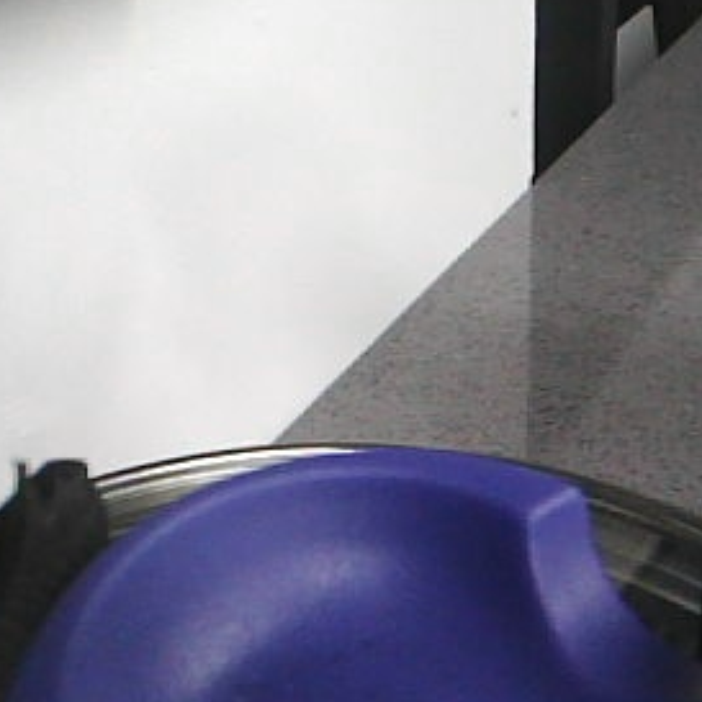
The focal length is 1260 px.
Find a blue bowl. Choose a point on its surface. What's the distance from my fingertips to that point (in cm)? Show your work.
Where the fingertips would meet: at (414, 561), depth ≈ 11.6 cm
Blue bowl: at (374, 657), depth ≈ 10.2 cm
Ahead = object depth - fingertip depth = 10.2 - 11.6 = -1.4 cm
Right of the fingertips ≈ -0.3 cm
Down from the fingertips ≈ 0.4 cm
Straight-line distance = √(ahead² + right² + down²) = √((-1.4)² + (-0.3)² + 0.4²) = 1.5 cm
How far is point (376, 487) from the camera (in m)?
0.111
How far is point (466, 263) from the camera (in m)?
0.778
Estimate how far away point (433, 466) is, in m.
0.113
